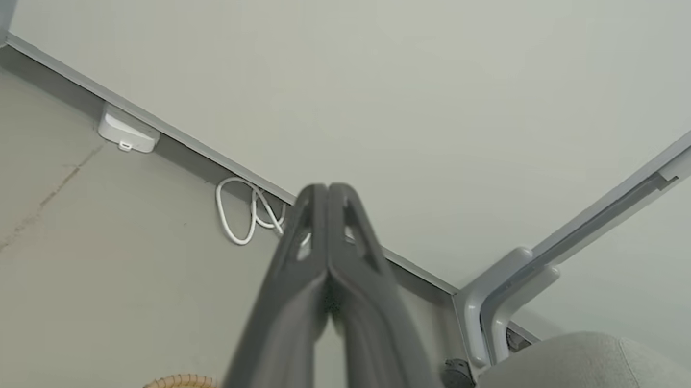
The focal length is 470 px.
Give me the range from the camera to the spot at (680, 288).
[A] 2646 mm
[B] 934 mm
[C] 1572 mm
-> [B] 934 mm
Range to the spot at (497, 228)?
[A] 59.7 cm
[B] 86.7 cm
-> [B] 86.7 cm
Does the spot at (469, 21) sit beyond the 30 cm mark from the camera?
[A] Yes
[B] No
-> [A] Yes
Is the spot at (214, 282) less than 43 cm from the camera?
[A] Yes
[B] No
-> [B] No
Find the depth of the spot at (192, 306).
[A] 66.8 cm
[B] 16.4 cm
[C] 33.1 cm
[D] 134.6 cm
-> [A] 66.8 cm
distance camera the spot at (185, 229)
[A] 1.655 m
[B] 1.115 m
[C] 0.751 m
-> [C] 0.751 m
